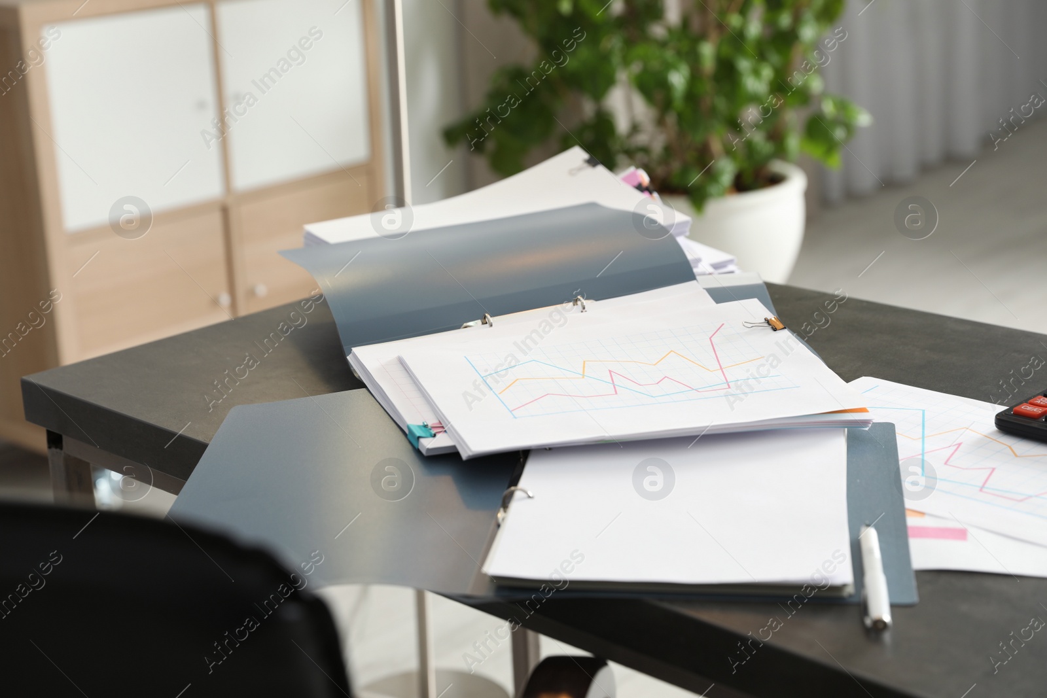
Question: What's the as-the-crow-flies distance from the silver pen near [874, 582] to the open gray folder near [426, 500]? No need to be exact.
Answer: Around 30 centimeters

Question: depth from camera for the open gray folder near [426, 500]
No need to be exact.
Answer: Around 108 centimeters

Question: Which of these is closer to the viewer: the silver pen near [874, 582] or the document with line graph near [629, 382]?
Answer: The silver pen

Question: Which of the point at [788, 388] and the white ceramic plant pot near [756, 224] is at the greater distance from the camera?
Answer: The white ceramic plant pot near [756, 224]

